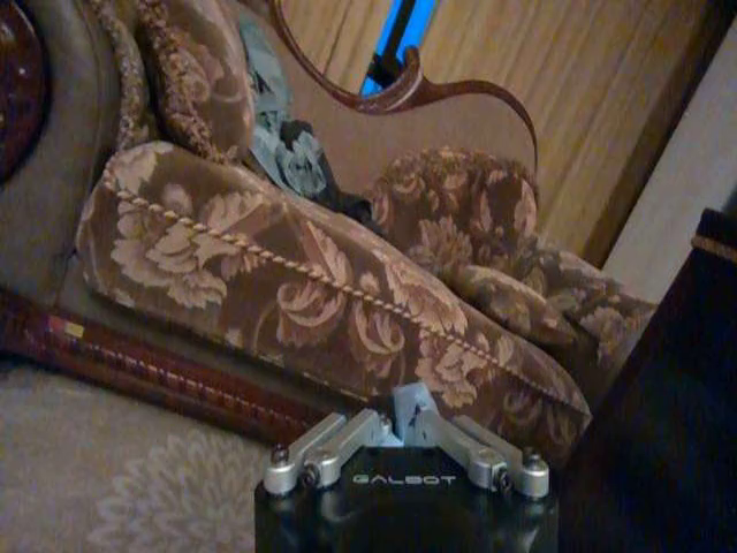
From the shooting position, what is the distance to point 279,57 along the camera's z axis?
4.705 feet

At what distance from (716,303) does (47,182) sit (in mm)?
1077

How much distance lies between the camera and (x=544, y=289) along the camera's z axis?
58.56 inches

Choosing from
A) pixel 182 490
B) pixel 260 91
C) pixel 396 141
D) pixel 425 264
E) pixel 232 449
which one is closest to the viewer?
pixel 182 490

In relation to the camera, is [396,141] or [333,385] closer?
[333,385]

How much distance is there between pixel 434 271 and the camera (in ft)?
4.77

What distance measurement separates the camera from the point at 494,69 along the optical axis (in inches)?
91.99

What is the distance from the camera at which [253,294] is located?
2.319 feet

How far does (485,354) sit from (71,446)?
0.89m

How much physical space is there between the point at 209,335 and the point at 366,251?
1.195ft

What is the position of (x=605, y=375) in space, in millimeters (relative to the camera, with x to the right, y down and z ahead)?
(699, 216, 1122)

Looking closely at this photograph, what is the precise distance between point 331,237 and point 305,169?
0.50 metres

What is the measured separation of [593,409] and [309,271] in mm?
935

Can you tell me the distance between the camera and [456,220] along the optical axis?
58.59 inches

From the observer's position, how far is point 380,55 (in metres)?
2.14

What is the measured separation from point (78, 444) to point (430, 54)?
2.12 metres

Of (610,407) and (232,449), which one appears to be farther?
(232,449)

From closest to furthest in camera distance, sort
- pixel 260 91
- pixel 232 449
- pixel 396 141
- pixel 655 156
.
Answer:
pixel 232 449 → pixel 260 91 → pixel 396 141 → pixel 655 156

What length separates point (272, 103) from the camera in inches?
50.25

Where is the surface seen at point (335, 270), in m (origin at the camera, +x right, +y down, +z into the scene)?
(-0.077, -0.015, 0.765)

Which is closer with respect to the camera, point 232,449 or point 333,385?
point 333,385

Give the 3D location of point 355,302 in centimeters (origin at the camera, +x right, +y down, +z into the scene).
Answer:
(-3.8, 3.5, 77.5)

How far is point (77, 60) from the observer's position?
23.93 inches
